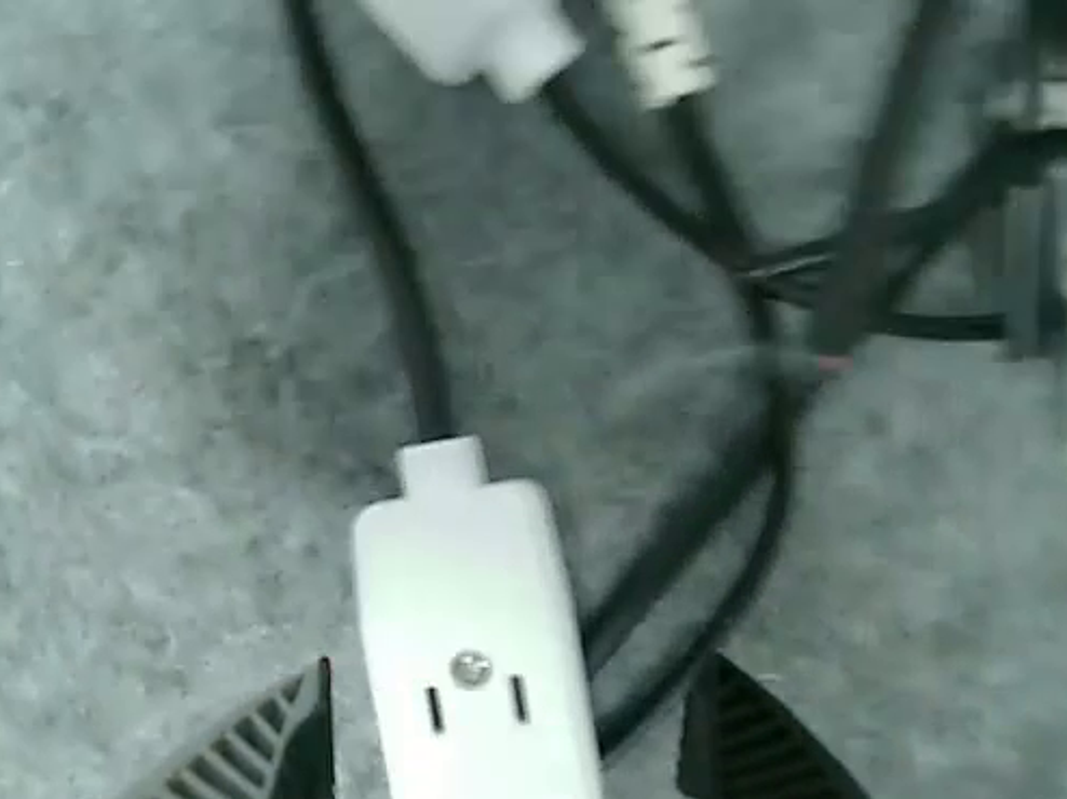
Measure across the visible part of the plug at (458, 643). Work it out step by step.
Actual size ≈ 3.0 cm
Edge pixels: (367, 658), (578, 624)
Size in the image = √((578 - 367)² + (658 - 624)²) = 214 px
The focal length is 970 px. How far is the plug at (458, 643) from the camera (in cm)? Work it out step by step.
Distance = focal length · actual size / size in the image = 970 · 3.0 / 214 = 13.6 cm
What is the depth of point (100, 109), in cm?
14.9
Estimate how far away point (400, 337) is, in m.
0.149
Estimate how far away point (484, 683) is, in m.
0.134
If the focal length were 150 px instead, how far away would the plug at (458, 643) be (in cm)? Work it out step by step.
Distance = focal length · actual size / size in the image = 150 · 3.0 / 214 = 2.1 cm
